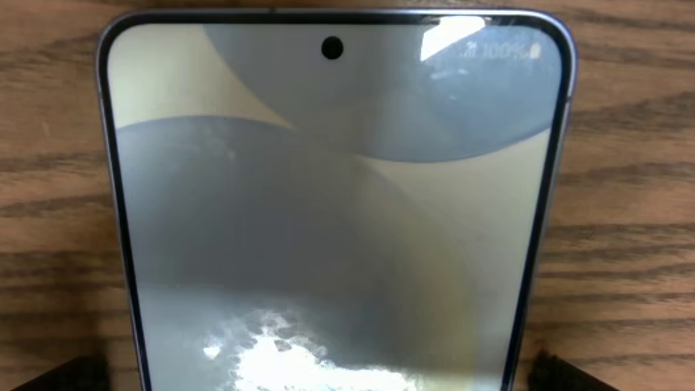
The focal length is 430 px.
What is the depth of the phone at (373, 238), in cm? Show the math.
Real span ≈ 7.8 cm
Opposite edges: (120, 238), (540, 238)
Span in pixels = 540 - 120 = 420 px
Distance from the camera = focal length × real span / span in pixels = 430 × 7.8 / 420 = 8.0 cm
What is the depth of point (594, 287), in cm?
8.8
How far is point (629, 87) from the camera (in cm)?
7.5
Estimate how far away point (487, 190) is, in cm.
7.6
